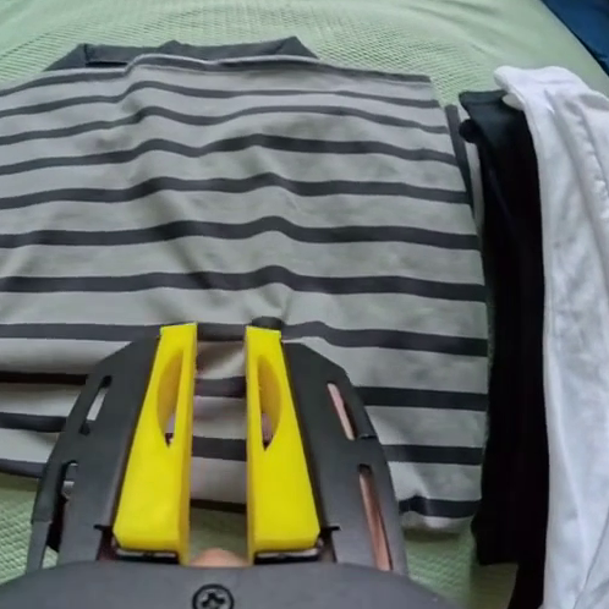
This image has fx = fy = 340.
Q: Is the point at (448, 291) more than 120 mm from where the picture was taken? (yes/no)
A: Yes.
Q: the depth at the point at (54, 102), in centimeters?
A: 20.1 cm from the camera.
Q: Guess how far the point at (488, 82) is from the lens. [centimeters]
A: That's 31.5 cm.
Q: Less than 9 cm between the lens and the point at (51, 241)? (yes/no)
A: No.
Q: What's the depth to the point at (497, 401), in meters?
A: 0.201 m or so.
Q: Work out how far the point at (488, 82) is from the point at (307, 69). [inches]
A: About 8.5 in apart.
